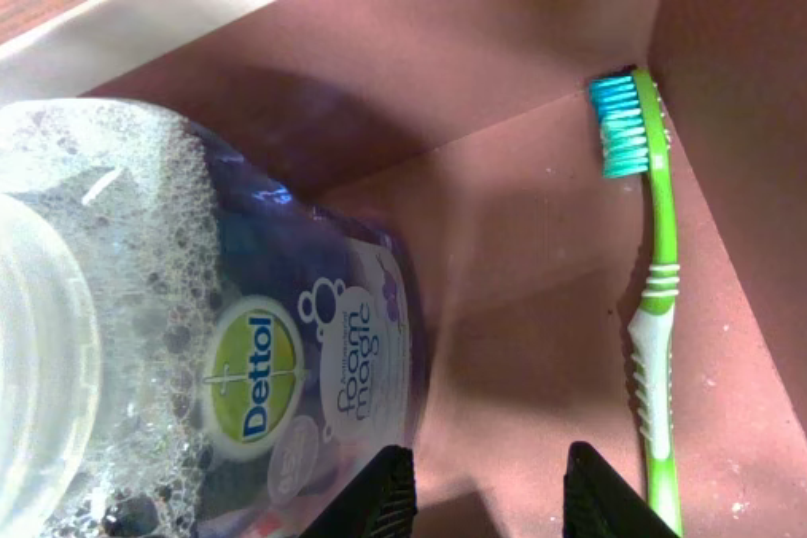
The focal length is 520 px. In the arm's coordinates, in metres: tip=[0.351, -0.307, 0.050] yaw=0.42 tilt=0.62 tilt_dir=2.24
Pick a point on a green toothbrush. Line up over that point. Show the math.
Green toothbrush: pixel (656, 279)
Spot straight below the gripper: (505, 432)
Offset right in the image ~ 0.043 m
Offset up in the image ~ 0.043 m
Image right, in the arm's axes = (cos(yaw), sin(yaw)) = (cos(0.42), sin(0.42)) = (0.913, 0.408)
Image up, in the arm's axes = (-sin(yaw), cos(yaw)) = (-0.408, 0.913)
Move = offset right * image right + offset up * image up = 0.043 * (0.913, 0.408) + 0.043 * (-0.408, 0.913) = (0.022, 0.057) m
New position = tip + move = (0.351, -0.307) + (0.022, 0.057) = (0.373, -0.250) m
Distance to move = sqrt(0.022**2 + 0.057**2) = 0.061 m
Lined up to begin with (within 0.02 m)? 0.061 >= 0.02, so no
